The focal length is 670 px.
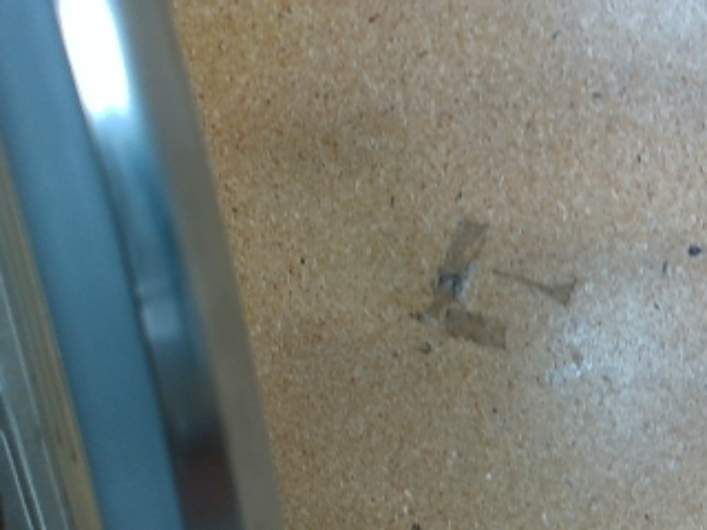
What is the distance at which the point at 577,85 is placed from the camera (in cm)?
22.4

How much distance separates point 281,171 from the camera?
0.261 m

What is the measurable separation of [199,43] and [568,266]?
16.1 cm

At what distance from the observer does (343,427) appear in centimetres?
27.5

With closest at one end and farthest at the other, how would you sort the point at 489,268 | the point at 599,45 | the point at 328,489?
1. the point at 599,45
2. the point at 489,268
3. the point at 328,489

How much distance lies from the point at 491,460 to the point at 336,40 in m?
0.167

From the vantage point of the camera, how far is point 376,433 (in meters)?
0.271

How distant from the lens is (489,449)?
25.9 cm

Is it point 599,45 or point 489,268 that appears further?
point 489,268

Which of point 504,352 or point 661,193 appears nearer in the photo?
point 661,193

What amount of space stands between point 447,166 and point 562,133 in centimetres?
4.0

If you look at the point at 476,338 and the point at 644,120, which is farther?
the point at 476,338

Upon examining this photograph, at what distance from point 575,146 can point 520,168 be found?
1.9cm

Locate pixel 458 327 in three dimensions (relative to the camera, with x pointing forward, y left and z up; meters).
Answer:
(0.253, -0.035, -0.024)

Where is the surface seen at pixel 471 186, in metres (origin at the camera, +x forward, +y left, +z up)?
(0.241, -0.038, 0.028)

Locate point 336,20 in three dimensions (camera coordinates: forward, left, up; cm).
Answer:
(24.3, 1.0, 8.7)

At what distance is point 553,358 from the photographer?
0.804ft

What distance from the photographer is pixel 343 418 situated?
274 millimetres

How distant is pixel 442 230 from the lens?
0.247m

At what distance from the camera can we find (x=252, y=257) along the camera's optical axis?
27.1cm

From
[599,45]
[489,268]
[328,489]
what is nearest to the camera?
[599,45]

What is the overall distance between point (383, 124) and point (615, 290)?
3.94 inches

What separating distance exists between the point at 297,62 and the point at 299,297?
0.090 meters
